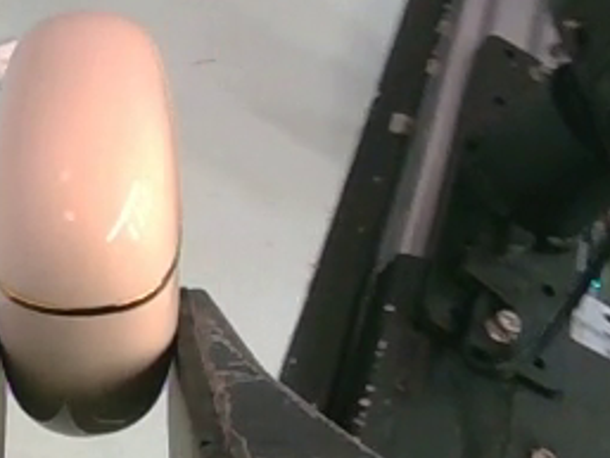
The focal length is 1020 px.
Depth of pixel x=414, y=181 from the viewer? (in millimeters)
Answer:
about 482 mm
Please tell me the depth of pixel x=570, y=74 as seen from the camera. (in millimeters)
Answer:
about 440 mm
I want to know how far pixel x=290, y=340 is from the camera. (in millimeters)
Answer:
about 409 mm
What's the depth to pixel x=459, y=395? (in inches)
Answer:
about 16.8 in
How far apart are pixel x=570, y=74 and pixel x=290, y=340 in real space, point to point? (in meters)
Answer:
about 0.158 m
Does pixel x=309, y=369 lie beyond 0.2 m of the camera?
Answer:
yes
